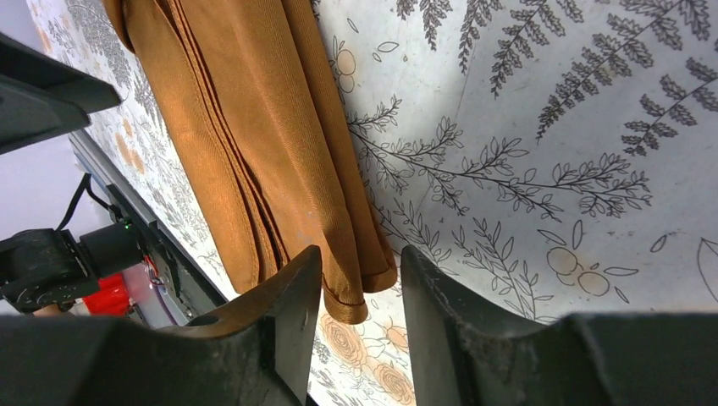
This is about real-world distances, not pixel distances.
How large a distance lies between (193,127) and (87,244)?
1.096 feet

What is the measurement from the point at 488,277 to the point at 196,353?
4.48 inches

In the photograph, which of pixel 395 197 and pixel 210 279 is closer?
pixel 395 197

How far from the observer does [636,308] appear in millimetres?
104

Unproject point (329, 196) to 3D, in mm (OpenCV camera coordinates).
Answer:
(-13, -4, 146)

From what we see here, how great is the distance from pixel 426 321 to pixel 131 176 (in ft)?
1.540

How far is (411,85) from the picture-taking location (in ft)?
0.419

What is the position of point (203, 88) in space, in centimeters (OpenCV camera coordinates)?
(-9.2, -6.9, 21.2)

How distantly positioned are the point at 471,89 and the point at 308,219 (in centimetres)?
10.5

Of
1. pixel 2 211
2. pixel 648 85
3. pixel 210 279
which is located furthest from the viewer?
pixel 2 211

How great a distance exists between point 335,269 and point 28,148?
734 mm

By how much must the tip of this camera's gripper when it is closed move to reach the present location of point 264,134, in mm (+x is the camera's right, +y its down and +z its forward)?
(-49, -55, 38)

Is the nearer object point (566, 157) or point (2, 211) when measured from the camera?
point (566, 157)

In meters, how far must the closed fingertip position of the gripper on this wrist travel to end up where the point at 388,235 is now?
0.021

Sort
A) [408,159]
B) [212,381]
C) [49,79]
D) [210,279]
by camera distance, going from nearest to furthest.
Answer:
1. [212,381]
2. [408,159]
3. [49,79]
4. [210,279]

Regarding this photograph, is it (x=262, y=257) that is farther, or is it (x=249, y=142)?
(x=262, y=257)

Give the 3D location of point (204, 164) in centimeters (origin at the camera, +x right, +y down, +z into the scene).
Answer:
(-10.2, -2.8, 23.6)

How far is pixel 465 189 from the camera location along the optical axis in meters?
0.129

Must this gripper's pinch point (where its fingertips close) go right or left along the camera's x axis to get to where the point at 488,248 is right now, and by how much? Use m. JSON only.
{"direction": "right", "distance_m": 0.046}

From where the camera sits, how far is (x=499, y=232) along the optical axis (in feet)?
0.412

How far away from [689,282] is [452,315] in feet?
0.219

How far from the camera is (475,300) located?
0.088 metres

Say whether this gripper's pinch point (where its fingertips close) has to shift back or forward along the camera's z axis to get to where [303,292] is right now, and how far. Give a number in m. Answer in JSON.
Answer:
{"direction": "back", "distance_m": 0.047}

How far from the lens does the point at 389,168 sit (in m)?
0.149

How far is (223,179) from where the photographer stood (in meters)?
0.229

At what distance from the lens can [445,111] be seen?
12.2 centimetres

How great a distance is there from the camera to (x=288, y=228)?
206 mm
